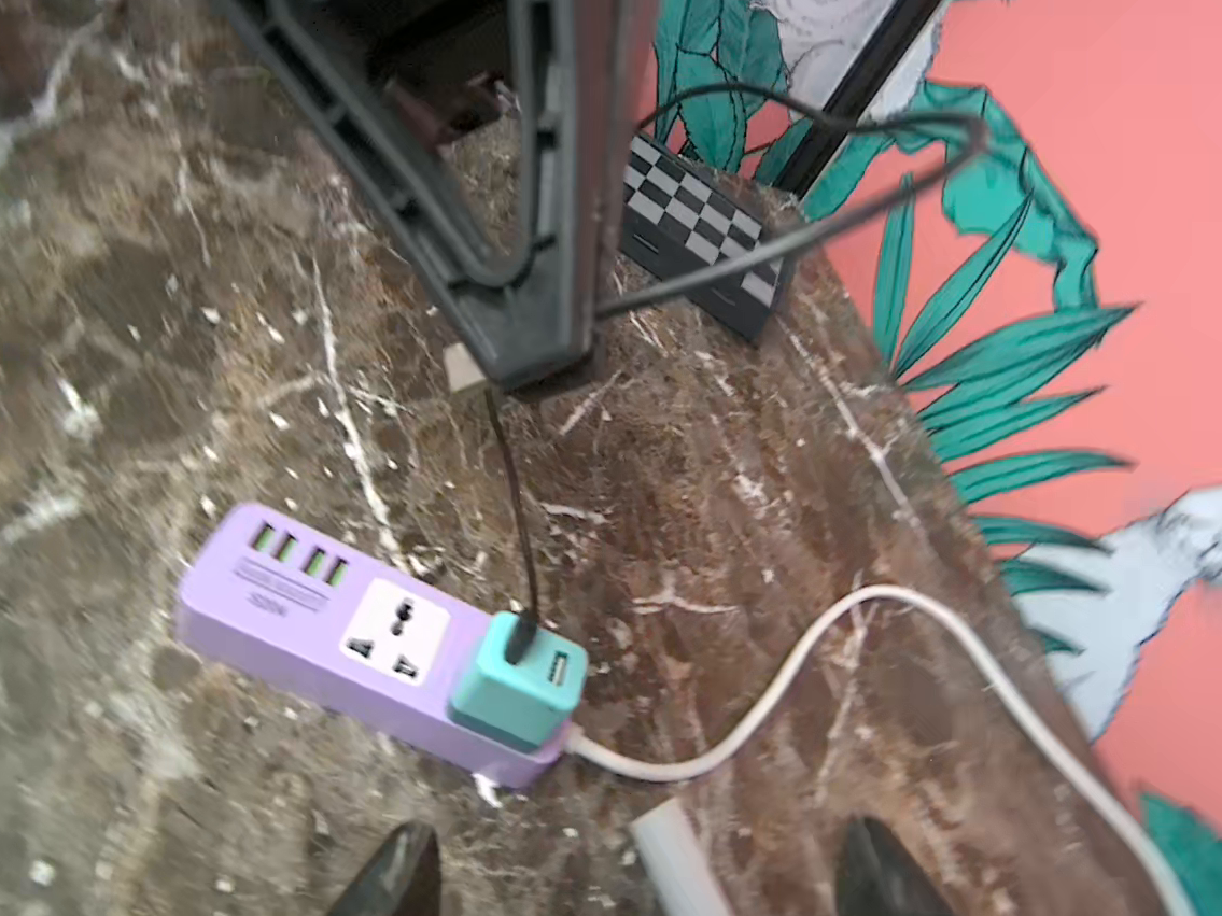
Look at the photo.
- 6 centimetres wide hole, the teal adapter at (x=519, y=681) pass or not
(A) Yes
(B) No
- (A)
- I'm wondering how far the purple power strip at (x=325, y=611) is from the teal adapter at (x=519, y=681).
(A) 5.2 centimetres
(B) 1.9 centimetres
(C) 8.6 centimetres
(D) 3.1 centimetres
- (C)
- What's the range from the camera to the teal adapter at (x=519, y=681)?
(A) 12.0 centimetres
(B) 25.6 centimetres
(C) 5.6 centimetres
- (B)
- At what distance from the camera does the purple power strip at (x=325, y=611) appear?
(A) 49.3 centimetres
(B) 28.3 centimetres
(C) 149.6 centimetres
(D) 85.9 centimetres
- (B)
